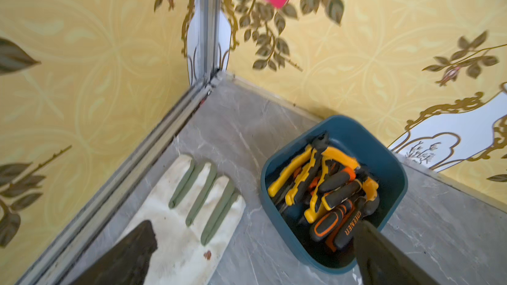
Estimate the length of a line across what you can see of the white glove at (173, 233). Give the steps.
Actual size ≈ 13.4 cm
Edges: (135, 213), (220, 258)
Apparent size = sqrt((220 - 135)^2 + (258 - 213)^2) = 96 px
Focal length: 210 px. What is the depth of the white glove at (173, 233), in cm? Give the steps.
Distance = focal length * actual size / apparent size = 210 * 13.4 / 96 = 29.3 cm
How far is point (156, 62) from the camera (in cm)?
35.8
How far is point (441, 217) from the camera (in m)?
0.385
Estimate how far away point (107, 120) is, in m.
0.307
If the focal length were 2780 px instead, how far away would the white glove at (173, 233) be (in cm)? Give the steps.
Distance = focal length * actual size / apparent size = 2780 * 13.4 / 96 = 388.0 cm
